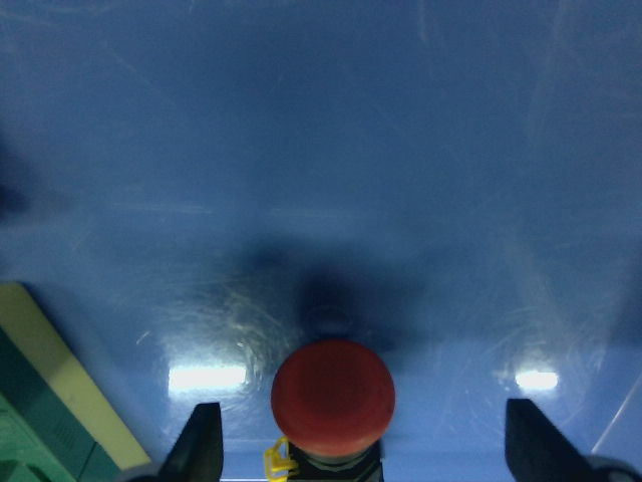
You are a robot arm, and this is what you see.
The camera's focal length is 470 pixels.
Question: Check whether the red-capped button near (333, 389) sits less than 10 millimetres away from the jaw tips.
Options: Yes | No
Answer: No

